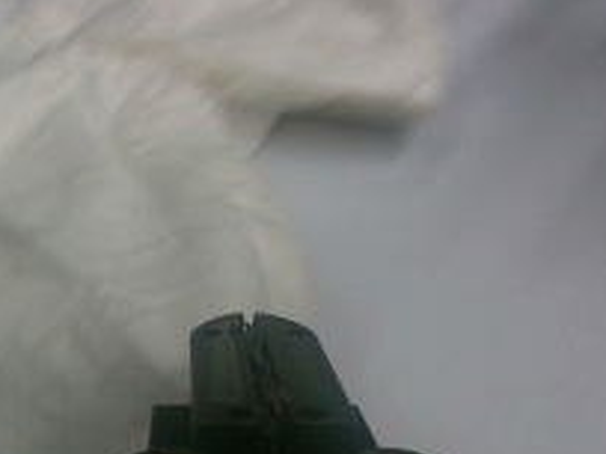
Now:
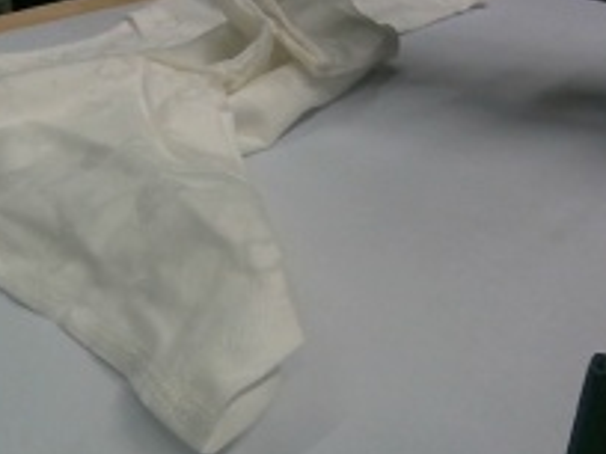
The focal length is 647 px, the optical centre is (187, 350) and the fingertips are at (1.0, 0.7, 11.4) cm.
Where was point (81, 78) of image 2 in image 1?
[6, 104]
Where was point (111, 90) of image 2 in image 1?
[47, 108]
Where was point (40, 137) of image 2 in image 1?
out of view
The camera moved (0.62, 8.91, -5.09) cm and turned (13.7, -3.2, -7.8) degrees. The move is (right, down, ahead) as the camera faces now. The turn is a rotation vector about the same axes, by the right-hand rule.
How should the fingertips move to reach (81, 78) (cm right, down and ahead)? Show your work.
Same point in image 1: (6, 104)
Lens distortion: small
Without the rotation = (6, 104) rotated by (-13.7, 3.2, 7.8) degrees = (76, 253)
Disparity in y = 253 - 78 = 175 px
Pixels from centre = 253 - 350 = -97 px
Depth = (focal length × move down - pixels from centre × move ahead) / disparity = (647 × 8.91 - (-97) × (-5.09)) / 175 = (5764.77 - 493.73) / 175 = 5271.04 / 175 = 30.1 cm
Right of the camera ≈ -5.0 cm
Down from the camera ≈ -12.8 cm
From the fingertips = (right, down, depth) - fingertips = (-5.0, -12.8, 30.1) - (1.0, 0.7, 11.4) = (-6.0, -13.5, 18.7) cm
Between the fingers? no
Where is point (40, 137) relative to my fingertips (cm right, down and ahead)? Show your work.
Same point in image 1: out of view, so can't triangulate
Depth ≈ 26.2 cm
Right of the camera = (x - centre x) × depth / focal length = (40 - 187) × 26.2 / 647 = -6.0 cm
Down from the camera = (y - centre y) × depth / focal length = (137 - 350) × 26.2 / 647 = -8.6 cm
From the fingertips = (right, down, depth) - fingertips = (-6.0, -8.6, 26.2) - (1.0, 0.7, 11.4) = (-7.0, -9.3, 14.8) cm
Between the fingers? no
